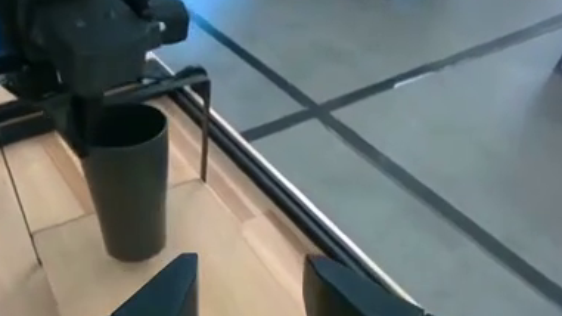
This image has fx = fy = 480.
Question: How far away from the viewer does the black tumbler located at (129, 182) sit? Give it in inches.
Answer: It's roughly 15.9 inches from the lens.

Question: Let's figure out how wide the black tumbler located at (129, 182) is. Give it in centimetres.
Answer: That'd be about 6.9 centimetres.

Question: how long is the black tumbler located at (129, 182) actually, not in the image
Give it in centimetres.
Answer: I'd say 15.2 centimetres.

